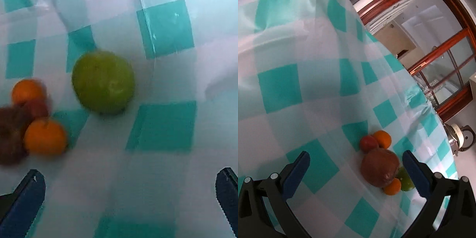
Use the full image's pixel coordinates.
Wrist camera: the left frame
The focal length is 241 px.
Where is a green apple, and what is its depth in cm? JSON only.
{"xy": [103, 82], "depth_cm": 21.0}
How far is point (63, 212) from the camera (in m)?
0.175
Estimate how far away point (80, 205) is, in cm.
17.6
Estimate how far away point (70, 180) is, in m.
0.197
